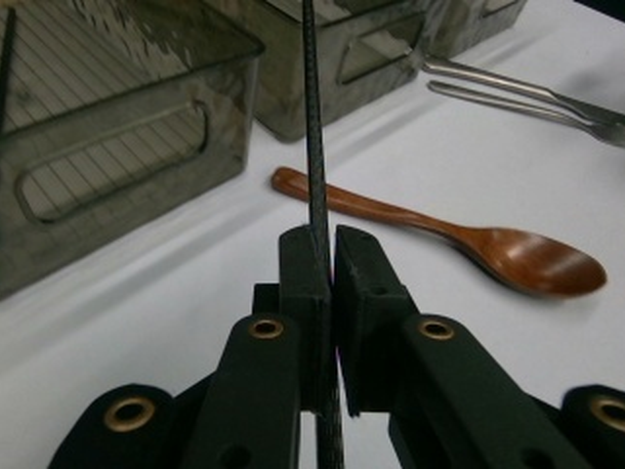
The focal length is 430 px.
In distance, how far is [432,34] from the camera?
314 mm

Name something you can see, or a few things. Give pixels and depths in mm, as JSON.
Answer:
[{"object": "black chopstick", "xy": [315, 147], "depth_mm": 128}]

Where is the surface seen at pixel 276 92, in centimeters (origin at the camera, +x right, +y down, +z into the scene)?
(-2.2, -8.5, 25.2)

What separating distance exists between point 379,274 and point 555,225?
0.777 ft

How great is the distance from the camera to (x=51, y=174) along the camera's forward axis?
0.203 meters

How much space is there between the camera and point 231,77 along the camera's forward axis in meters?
0.189

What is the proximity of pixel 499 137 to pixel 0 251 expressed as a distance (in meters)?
0.316

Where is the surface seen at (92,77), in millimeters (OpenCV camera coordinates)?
(-147, -105, 273)

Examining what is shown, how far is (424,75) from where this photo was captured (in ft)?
1.166

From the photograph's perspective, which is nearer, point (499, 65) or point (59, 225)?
point (59, 225)

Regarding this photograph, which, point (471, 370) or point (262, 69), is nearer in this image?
point (471, 370)

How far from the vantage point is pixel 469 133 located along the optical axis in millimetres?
317

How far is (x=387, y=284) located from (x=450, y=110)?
0.285m

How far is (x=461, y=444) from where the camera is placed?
0.173 ft

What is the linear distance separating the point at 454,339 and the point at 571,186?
0.283 metres

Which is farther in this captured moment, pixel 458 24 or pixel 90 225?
pixel 458 24

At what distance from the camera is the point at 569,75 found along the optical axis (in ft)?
1.310

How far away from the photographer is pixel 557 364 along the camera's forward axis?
0.215m
